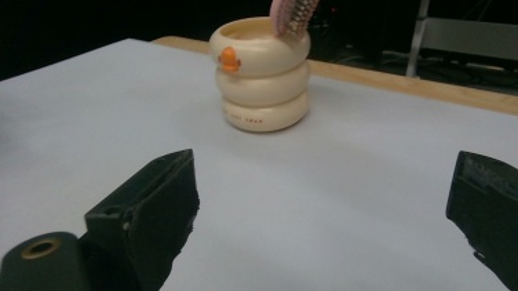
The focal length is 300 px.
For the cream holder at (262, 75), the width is 9.3 centimetres.
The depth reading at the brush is 24.8 centimetres.
